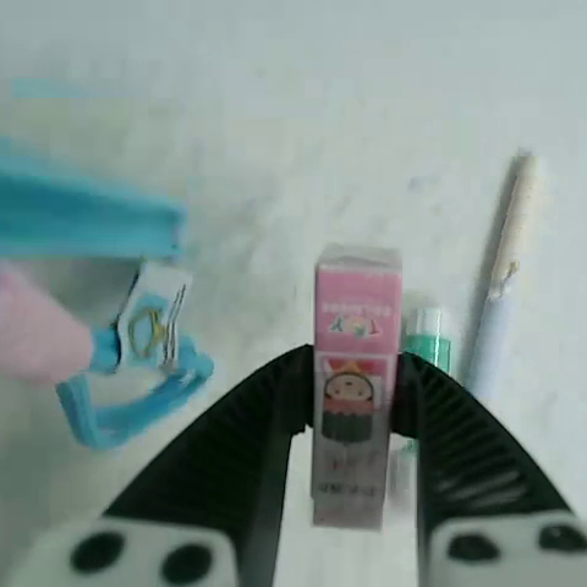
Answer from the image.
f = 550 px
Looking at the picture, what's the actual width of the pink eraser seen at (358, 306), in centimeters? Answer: Approximately 1.8 centimeters.
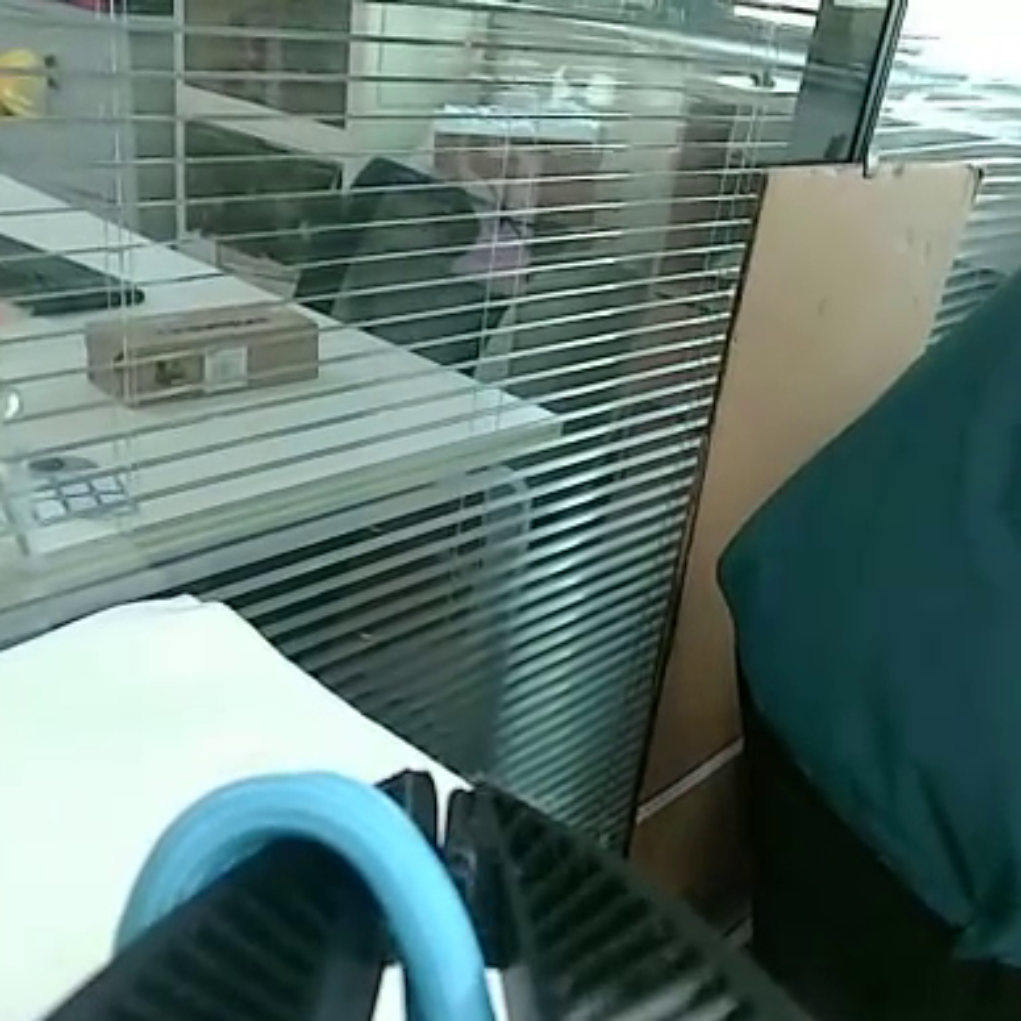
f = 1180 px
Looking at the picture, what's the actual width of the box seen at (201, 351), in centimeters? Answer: Approximately 5.5 centimeters.
